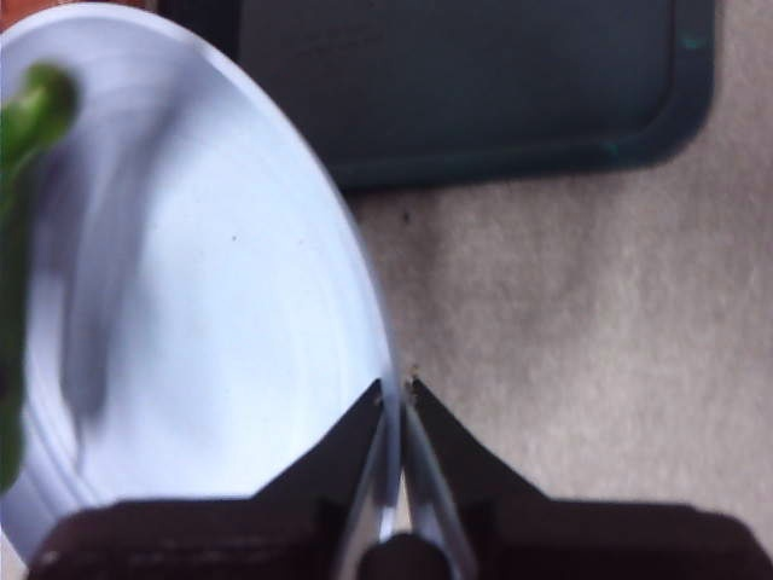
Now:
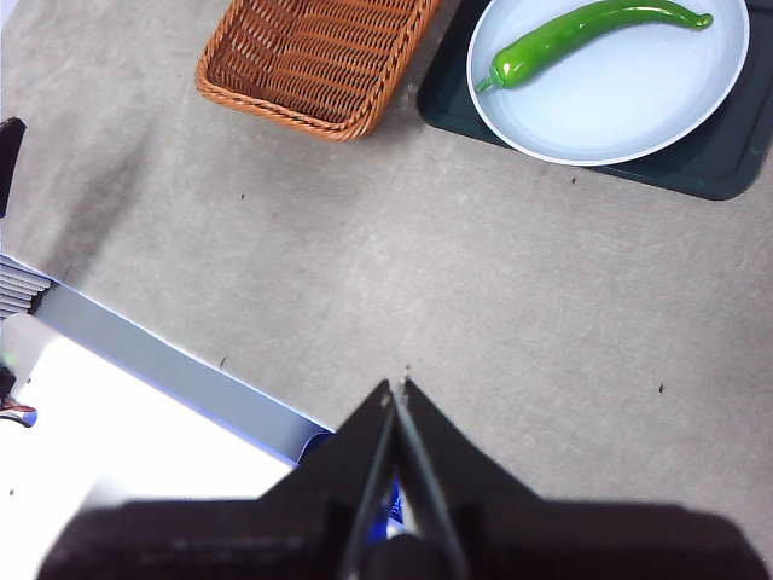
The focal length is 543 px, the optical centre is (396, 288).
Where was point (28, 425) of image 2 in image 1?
out of view
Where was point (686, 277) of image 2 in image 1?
[652, 338]
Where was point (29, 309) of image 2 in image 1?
out of view
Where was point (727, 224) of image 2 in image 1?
[691, 207]
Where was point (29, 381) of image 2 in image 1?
out of view
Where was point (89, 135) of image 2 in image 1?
out of view
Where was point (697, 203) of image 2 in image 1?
[620, 186]
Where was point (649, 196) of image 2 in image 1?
[532, 203]
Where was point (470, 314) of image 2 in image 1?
hidden
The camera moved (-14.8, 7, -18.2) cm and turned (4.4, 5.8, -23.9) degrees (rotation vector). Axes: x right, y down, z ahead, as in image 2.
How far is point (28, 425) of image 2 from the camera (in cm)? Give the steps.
In image 1: out of view, so can't triangulate
Depth by eye ~ 52.6 cm
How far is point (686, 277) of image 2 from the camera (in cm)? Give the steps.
In image 1: (652, 338)
Lens distortion: small
Without the rotation = (652, 338) rotated by (-4.4, -5.8, 23.9) degrees = (544, 463)
Shift in y = 463 - 277 = 186 px
Pixels from centre = 463 - 288 = 175 px
Depth = (focal length * move down - pixels from centre * move ahead) / shift = (543 * 7 - 175 * (-18.2)) / 186 = (3801 - (-3185)) / 186 = 6986 / 186 = 37.6 cm
